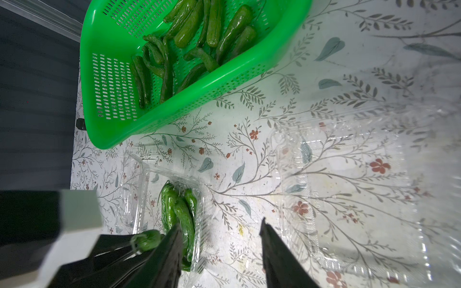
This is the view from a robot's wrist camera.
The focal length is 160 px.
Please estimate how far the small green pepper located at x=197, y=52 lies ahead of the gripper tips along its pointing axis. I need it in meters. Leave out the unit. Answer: 0.230
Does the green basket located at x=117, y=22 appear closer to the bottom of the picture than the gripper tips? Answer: no
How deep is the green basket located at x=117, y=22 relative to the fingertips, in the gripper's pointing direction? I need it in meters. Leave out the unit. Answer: 0.336
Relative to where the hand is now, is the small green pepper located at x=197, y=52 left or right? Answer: left
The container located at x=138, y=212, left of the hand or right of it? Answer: left
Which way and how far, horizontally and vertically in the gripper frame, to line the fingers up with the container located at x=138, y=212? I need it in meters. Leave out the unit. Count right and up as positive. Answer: [-0.189, -0.203]
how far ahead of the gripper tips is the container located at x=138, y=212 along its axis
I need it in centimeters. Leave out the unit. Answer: 19.0
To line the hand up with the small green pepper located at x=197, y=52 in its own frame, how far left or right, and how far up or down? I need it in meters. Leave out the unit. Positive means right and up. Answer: [-0.043, 0.091]
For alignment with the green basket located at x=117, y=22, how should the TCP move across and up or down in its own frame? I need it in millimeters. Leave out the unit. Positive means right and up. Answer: [-221, 144]
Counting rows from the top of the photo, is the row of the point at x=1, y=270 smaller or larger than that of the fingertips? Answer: larger
